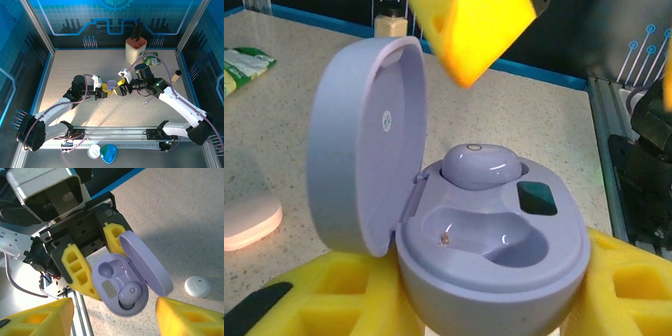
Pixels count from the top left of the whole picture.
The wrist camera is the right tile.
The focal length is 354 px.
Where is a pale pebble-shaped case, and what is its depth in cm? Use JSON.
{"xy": [244, 220], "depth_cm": 30.5}
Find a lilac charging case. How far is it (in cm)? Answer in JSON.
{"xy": [497, 270], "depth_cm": 6.5}
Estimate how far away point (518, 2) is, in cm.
13.7
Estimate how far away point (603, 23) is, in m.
0.68
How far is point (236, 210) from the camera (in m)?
0.31
